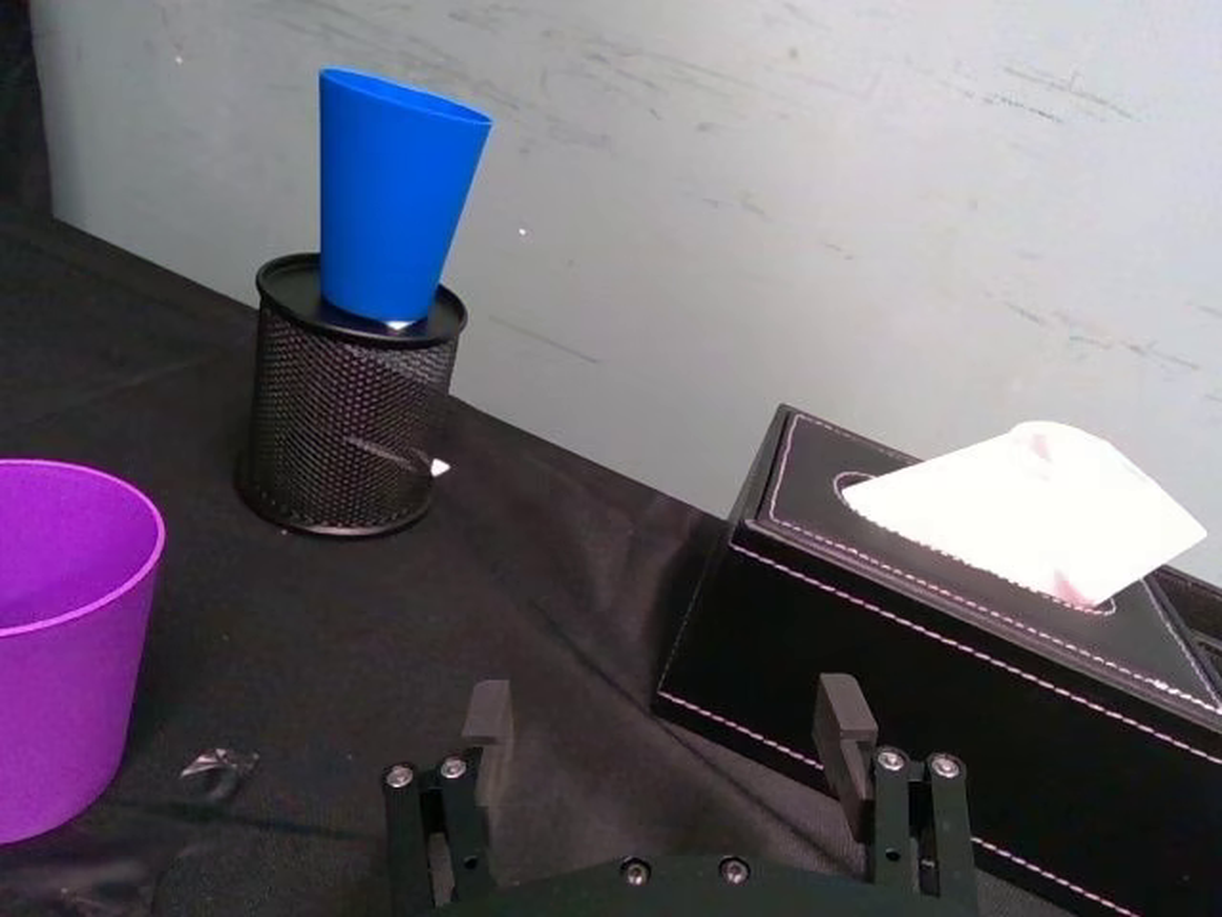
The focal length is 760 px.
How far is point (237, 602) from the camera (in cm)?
27.8
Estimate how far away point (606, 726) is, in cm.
28.1
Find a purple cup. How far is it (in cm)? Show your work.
Pixel: (83, 535)
Edges: (82, 467), (82, 810)
Span in the image = 810 - 467 = 343 px
Physical span ≈ 9.1 cm
Depth = focal length · physical span / span in the image = 760 · 9.1 / 343 = 20.2 cm
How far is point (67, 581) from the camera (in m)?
0.204
